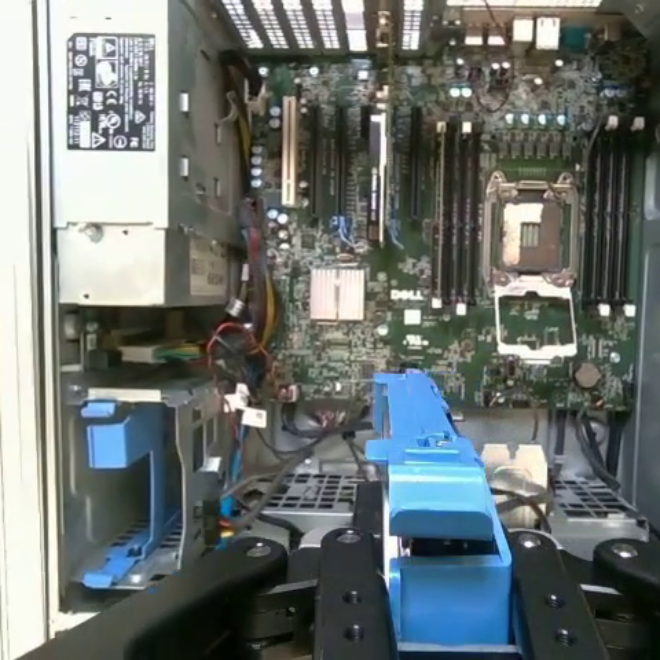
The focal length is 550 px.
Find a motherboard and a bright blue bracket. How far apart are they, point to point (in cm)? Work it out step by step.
Motherboard: pixel (450, 195), depth ≈ 44.6 cm
Bright blue bracket: pixel (450, 601), depth ≈ 10.0 cm
Offset in the image plane ≈ 17.2 cm
Depth offset = 44.6 − 10.0 = 34.6 cm
Total distance = √(offset in the image plane² + depth offset²) = √(17.2² + 34.6²) = 38.6 cm
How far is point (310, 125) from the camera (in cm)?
44.5
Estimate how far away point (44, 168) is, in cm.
30.6
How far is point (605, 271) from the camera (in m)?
0.45
